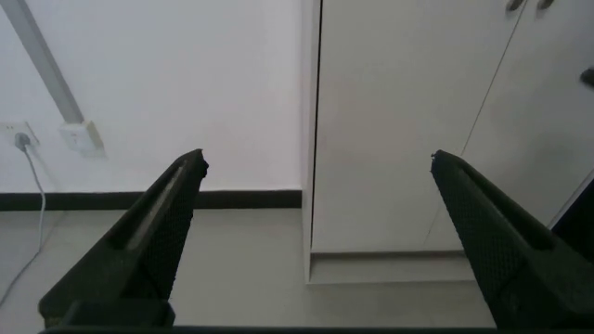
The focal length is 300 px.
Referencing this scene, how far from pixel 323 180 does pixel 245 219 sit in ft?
1.177

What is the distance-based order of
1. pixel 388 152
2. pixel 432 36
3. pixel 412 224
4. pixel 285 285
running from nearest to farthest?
pixel 432 36
pixel 388 152
pixel 412 224
pixel 285 285

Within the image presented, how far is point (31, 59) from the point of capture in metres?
0.533

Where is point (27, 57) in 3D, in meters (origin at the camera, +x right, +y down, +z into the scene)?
(-0.479, -0.202, 0.542)

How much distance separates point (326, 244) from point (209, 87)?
0.365 meters

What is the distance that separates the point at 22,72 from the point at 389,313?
0.825 m

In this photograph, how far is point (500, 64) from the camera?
1.105ft

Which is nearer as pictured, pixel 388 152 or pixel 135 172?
pixel 388 152

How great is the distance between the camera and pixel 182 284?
61.4 centimetres

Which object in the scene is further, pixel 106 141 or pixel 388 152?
pixel 106 141

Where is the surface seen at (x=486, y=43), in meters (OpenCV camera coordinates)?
(0.208, -0.137, 0.322)

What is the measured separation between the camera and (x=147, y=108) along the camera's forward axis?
0.602 m

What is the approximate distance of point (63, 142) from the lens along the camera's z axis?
0.643 metres

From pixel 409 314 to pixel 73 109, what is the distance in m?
0.770

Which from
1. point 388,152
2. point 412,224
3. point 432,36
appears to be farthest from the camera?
point 412,224

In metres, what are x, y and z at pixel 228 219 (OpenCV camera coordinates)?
(-0.158, 0.120, 0.734)

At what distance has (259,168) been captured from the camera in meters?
0.694

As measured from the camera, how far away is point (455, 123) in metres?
0.382

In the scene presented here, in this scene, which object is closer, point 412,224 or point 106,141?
point 412,224

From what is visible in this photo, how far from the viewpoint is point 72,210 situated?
0.746m

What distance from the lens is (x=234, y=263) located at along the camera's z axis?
651 mm

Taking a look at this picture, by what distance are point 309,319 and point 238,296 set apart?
0.147 m

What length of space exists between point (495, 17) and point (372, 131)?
17.1 centimetres
